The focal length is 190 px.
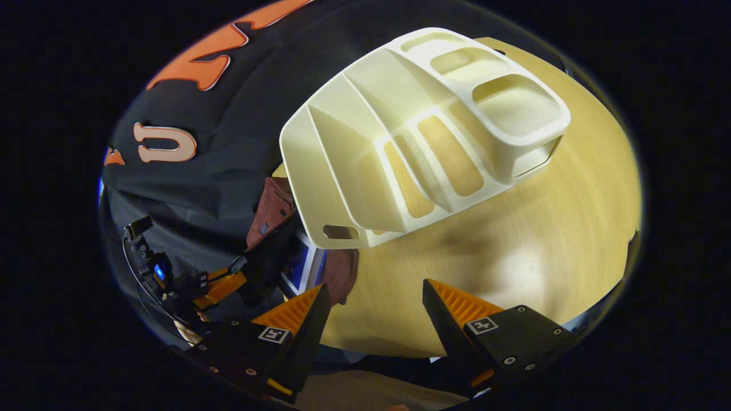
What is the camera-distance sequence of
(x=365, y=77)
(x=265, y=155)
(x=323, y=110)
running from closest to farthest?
(x=365, y=77)
(x=323, y=110)
(x=265, y=155)

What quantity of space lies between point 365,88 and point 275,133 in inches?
15.00

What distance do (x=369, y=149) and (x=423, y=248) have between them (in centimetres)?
23.2

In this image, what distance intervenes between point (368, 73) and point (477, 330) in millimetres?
316

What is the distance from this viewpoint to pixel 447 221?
27.0cm

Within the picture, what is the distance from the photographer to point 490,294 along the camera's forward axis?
0.216 metres

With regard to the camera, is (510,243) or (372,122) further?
(372,122)

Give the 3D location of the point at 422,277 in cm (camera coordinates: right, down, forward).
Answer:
(9.7, 13.2, 28.9)

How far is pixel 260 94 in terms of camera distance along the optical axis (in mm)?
297

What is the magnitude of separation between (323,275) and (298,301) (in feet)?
0.858

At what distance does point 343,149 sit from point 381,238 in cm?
19.2

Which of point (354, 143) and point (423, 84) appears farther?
point (354, 143)

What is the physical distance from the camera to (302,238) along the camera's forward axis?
35.5cm

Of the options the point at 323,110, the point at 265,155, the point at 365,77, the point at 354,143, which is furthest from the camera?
the point at 265,155

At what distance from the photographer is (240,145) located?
1.450 feet

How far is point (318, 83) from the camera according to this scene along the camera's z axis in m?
0.337

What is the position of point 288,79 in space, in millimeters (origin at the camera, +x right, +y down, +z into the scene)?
(-181, -344, 290)

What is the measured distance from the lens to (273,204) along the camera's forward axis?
17.17 inches

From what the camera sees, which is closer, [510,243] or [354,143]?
[510,243]

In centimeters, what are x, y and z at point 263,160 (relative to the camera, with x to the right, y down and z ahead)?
(-37.0, -20.1, 56.1)

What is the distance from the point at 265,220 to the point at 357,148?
35.1cm

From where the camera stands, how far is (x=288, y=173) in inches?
10.38

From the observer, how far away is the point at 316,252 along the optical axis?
0.333m
